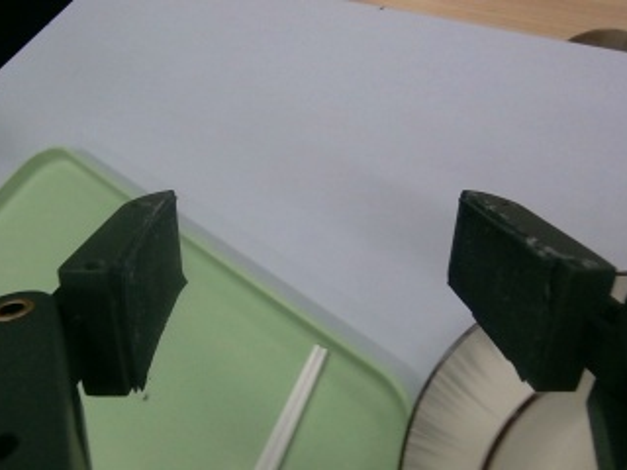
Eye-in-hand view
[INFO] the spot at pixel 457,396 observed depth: 0.178 m
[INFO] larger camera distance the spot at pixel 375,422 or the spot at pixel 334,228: the spot at pixel 334,228
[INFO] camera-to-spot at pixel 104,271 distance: 0.068 m
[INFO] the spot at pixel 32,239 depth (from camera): 0.321 m
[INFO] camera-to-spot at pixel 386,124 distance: 0.280 m
